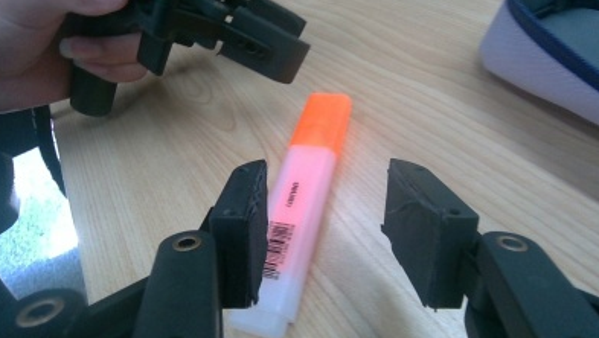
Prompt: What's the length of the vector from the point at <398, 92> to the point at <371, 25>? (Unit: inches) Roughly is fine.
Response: approximately 3 in

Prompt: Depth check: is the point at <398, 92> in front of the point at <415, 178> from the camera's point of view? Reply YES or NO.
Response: NO

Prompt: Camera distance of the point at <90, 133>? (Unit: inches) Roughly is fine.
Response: approximately 9 in

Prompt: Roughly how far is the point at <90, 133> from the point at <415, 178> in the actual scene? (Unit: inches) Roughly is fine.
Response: approximately 9 in

